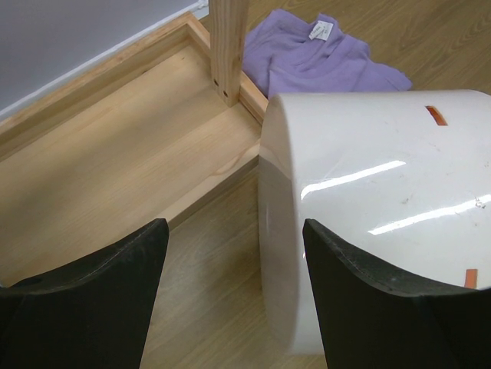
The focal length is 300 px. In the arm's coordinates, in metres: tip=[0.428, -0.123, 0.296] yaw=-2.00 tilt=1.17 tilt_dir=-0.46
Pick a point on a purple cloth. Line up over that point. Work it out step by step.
Purple cloth: at (284, 61)
Going straight down, the gripper lands at: (230, 260)
Error right in the picture: about 0.076 m
Error up in the picture: about 0.286 m
Picture right, in the arm's axes = (cos(yaw), sin(yaw)) = (cos(-2.00), sin(-2.00)) = (-0.416, -0.909)
Picture up, in the arm's axes = (-sin(yaw), cos(yaw)) = (0.909, -0.416)
Move = error right * picture right + error up * picture up = 0.076 * (-0.416, -0.909) + 0.286 * (0.909, -0.416) = (0.228, -0.188) m
Goal = tip + move = (0.428, -0.123) + (0.228, -0.188) = (0.656, -0.311) m
Length of the move = sqrt(0.228^2 + (-0.188)^2) = 0.296 m
Lined up to begin with (within 0.02 m)? 0.296 >= 0.02, so no
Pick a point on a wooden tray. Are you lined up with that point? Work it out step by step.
Wooden tray: at (136, 142)
Going straight down, the gripper lands at: (230, 260)
Error right in the picture: about -0.138 m
Error up in the picture: about 0.165 m
Picture right, in the arm's axes = (cos(yaw), sin(yaw)) = (cos(-2.00), sin(-2.00)) = (-0.416, -0.909)
Picture up, in the arm's axes = (-sin(yaw), cos(yaw)) = (0.909, -0.416)
Move = error right * picture right + error up * picture up = -0.138 * (-0.416, -0.909) + 0.165 * (0.909, -0.416) = (0.207, 0.057) m
Goal = tip + move = (0.428, -0.123) + (0.207, 0.057) = (0.635, -0.066) m
Length of the move = sqrt(0.207^2 + 0.057^2) = 0.215 m
Lined up (within 0.02 m)? 0.215 >= 0.02, so no
